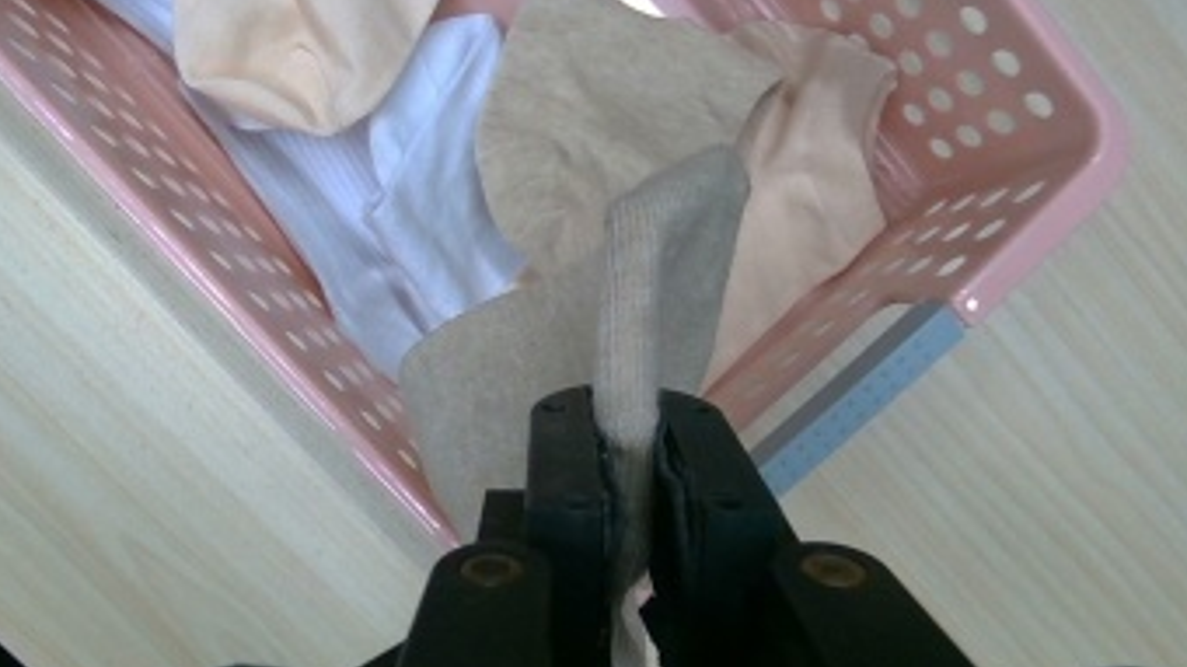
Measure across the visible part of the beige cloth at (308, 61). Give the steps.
Actual size ~ 6.9 cm
Edge pixels: (179, 61), (403, 61)
Size in the image = 403 - 179 = 224 px
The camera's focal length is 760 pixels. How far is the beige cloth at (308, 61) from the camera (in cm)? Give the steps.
Distance from the camera = focal length * actual size / size in the image = 760 * 6.9 / 224 = 23.4 cm
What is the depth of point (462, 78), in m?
0.250
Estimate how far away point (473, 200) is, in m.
0.259
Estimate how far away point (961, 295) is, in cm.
20.2
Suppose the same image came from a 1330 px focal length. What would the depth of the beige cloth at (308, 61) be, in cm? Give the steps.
Distance from the camera = focal length * actual size / size in the image = 1330 * 6.9 / 224 = 41.0 cm
